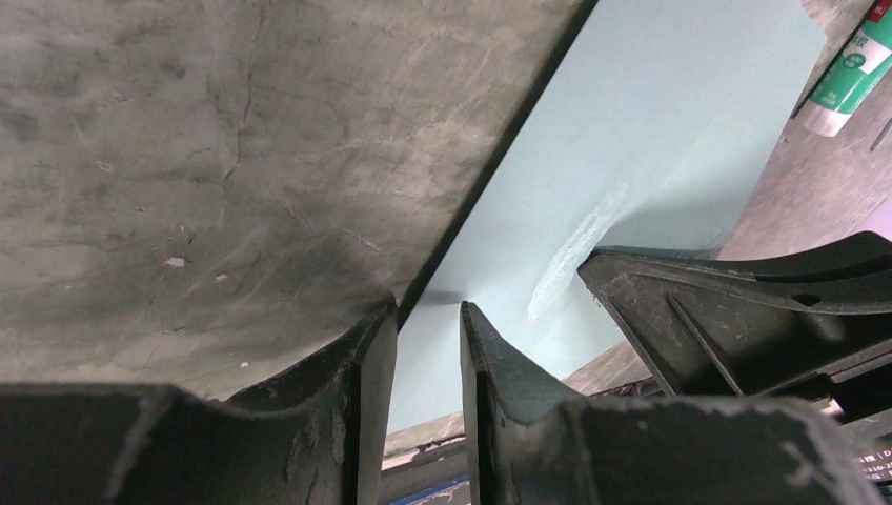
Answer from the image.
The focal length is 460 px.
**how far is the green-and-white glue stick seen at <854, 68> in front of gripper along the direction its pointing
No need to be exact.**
0.12m

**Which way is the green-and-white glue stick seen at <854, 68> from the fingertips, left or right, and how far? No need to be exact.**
right: 0.19m

